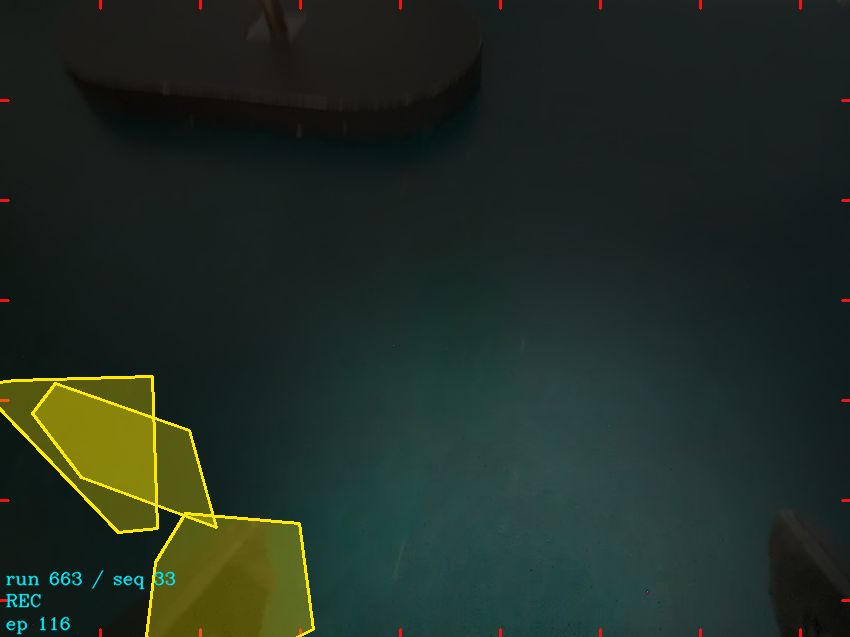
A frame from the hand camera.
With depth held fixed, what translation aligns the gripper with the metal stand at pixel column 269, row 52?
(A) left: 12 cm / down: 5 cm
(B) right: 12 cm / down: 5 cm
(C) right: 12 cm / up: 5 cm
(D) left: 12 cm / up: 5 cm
D

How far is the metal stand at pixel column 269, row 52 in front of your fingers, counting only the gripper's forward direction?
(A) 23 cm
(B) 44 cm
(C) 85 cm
A

